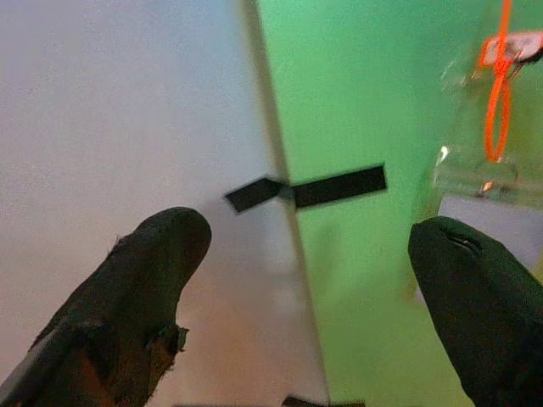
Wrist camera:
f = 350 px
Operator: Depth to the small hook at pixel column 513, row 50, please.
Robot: 0.165 m
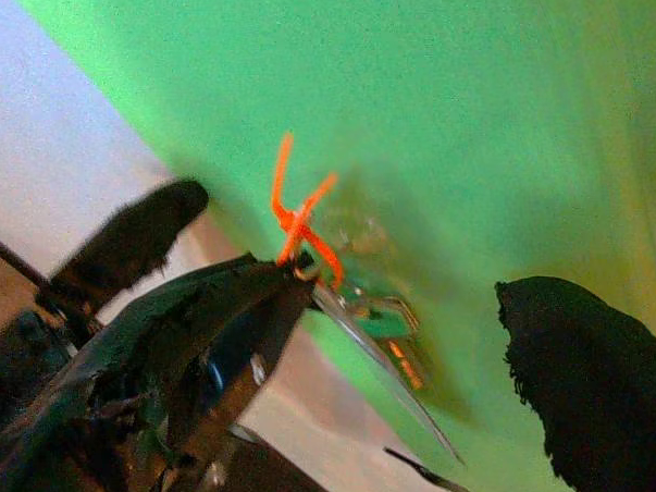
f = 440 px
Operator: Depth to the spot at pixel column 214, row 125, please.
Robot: 0.136 m
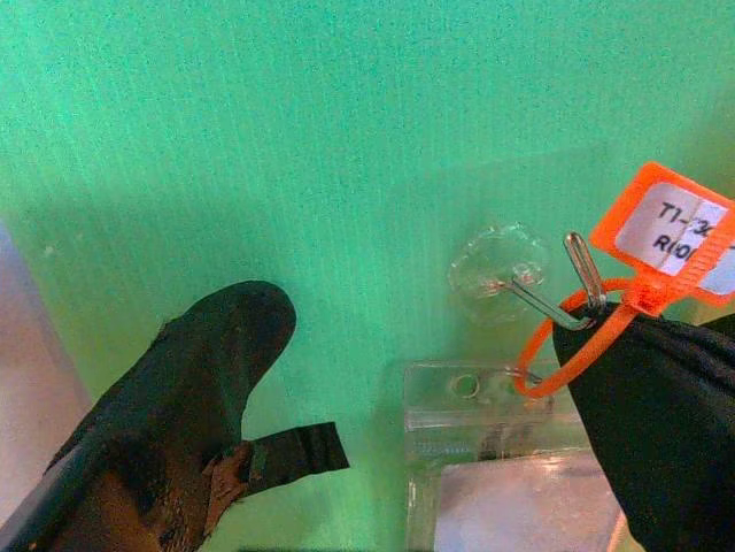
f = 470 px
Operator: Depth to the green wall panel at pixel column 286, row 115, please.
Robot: 0.094 m
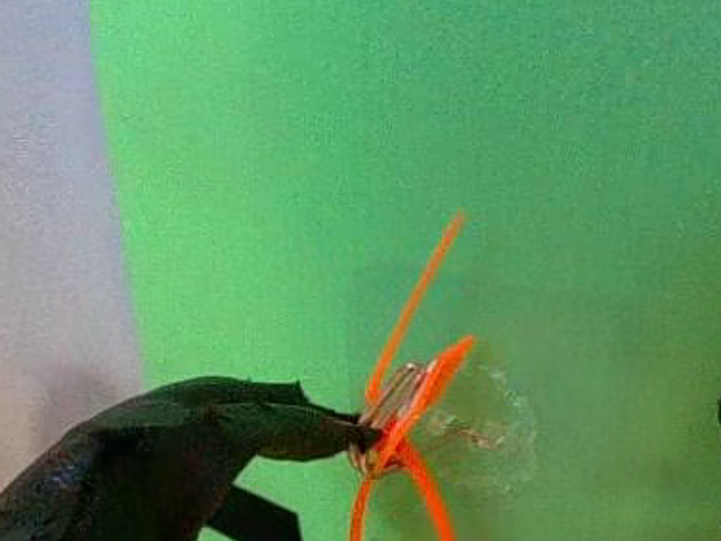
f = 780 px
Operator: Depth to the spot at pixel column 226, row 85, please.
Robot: 0.160 m
